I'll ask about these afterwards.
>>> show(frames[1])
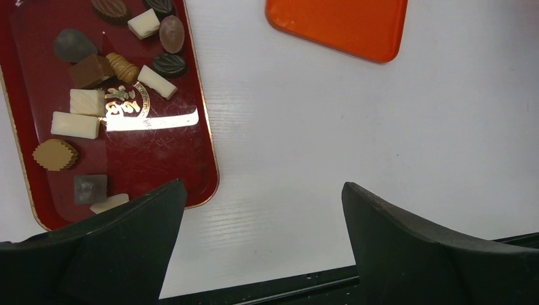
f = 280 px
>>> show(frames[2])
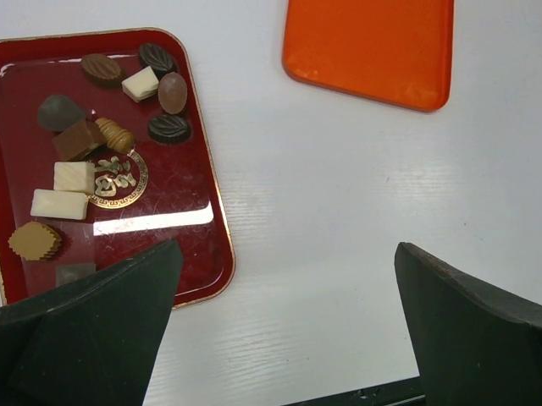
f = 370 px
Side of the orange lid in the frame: right.
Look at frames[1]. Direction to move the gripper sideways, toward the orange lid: right.
